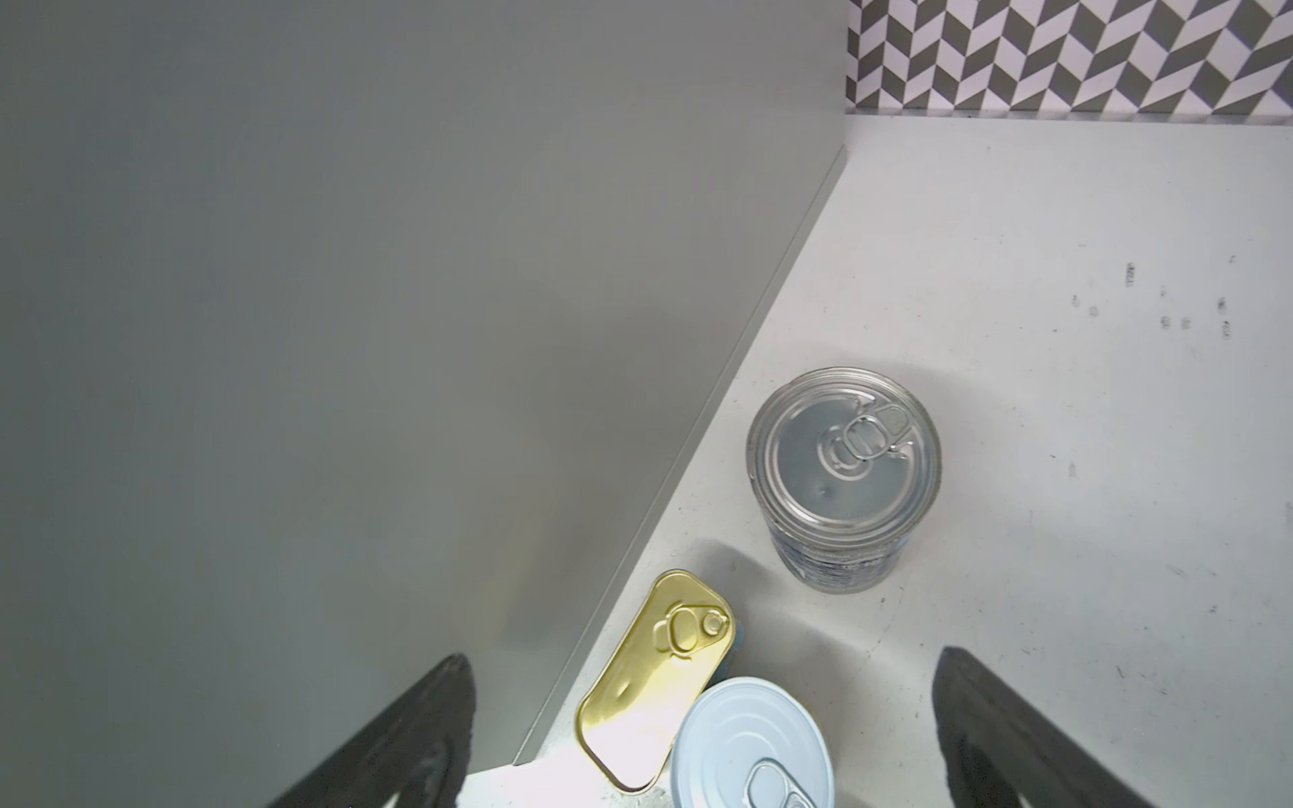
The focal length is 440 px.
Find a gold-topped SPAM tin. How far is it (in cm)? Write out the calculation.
Position in the image: (671, 652)
Edge pixels: (613, 655), (692, 704)
Size in pixels = √((692 - 613)² + (704 - 655)²) = 93 px
True size ≈ 5.0 cm
Depth = focal length · true size / size in pixels = 440 · 5.0 / 93 = 23.7 cm
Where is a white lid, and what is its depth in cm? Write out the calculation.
Position in the image: (747, 725)
Edge pixels: (675, 742), (824, 742)
Size in pixels = 824 - 675 = 149 px
True size ≈ 7.1 cm
Depth = focal length · true size / size in pixels = 440 · 7.1 / 149 = 21.0 cm
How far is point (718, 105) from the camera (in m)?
0.239
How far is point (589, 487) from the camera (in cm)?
24.7
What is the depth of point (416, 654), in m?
0.178
